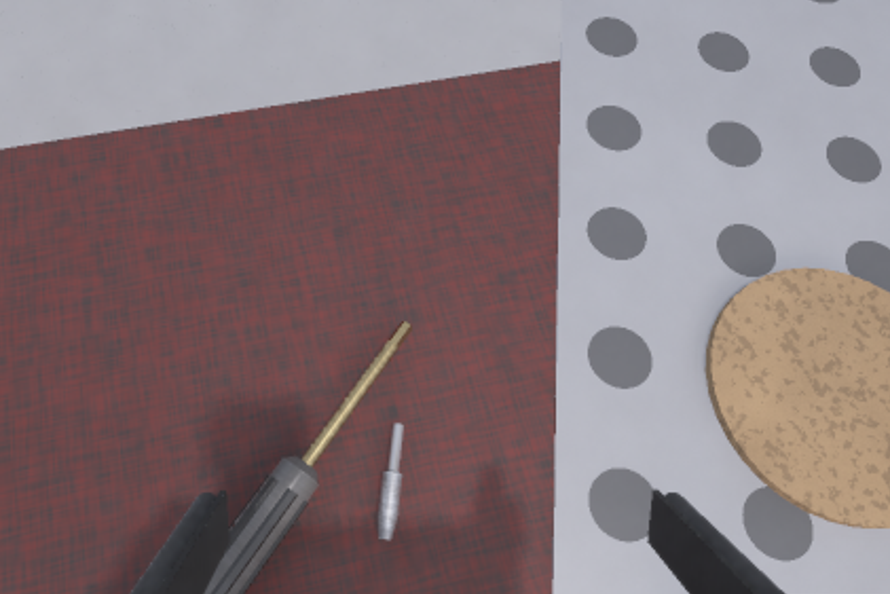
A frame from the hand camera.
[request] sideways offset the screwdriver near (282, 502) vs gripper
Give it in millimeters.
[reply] 45 millimeters left.
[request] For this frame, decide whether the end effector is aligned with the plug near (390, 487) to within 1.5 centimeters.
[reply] Nope.
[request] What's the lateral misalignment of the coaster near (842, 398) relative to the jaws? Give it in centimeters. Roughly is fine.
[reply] 16 centimeters right.
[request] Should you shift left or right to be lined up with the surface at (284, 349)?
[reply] Left.
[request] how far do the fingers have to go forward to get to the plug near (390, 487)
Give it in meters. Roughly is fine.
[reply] 0.08 meters.
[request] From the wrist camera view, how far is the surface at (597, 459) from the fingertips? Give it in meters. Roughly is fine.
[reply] 0.12 meters.
